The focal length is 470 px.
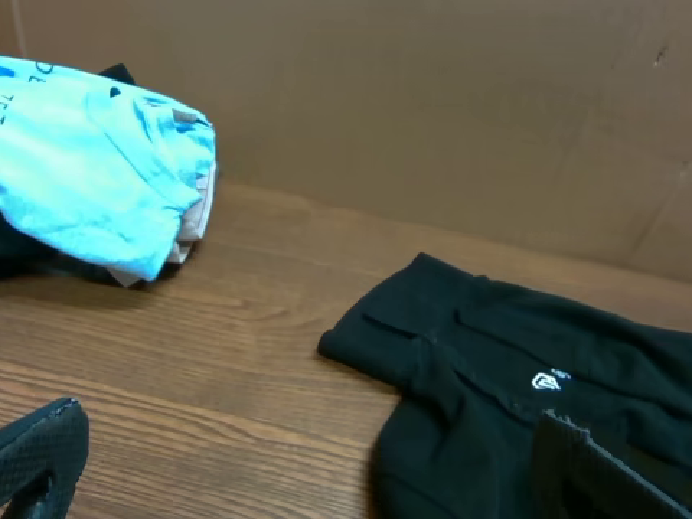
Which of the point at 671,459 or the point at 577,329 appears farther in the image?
the point at 577,329

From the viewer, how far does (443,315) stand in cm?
43.4

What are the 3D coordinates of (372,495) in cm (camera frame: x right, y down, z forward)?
(1.5, 13.6, 27.1)

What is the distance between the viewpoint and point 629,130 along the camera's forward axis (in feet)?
1.825

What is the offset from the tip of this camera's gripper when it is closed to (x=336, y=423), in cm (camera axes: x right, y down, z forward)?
(0.1, 7.4, 21.5)

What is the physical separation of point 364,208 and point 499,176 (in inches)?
6.75

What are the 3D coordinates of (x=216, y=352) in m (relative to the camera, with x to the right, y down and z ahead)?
(-0.095, 0.068, 0.338)

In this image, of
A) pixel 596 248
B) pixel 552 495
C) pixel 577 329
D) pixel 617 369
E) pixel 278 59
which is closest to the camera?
pixel 552 495

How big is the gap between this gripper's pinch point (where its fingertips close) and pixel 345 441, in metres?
0.219

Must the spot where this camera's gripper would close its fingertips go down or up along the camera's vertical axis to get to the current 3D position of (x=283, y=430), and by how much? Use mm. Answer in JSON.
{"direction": "down", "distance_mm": 74}

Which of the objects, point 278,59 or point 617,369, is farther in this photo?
point 278,59

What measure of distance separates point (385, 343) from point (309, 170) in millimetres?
297

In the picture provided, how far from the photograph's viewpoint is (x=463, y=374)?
362mm

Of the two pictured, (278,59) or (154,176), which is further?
(278,59)

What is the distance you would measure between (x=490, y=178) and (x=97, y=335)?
0.472 m

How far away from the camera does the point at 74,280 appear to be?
1.207 feet

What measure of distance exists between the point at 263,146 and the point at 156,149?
23.1cm

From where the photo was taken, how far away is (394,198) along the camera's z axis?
0.611 meters

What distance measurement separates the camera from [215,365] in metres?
0.327

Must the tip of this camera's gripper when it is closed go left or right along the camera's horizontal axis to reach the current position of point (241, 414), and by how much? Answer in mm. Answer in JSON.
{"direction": "left", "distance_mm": 60}

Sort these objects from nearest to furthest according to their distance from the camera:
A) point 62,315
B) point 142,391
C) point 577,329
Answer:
1. point 142,391
2. point 62,315
3. point 577,329

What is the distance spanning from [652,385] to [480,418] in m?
0.211

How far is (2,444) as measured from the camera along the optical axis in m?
0.068

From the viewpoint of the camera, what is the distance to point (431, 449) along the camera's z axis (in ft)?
0.886

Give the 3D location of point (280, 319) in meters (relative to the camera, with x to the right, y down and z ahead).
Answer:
(-0.055, 0.050, 0.389)

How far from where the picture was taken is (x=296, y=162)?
592 millimetres

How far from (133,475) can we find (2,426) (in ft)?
0.267
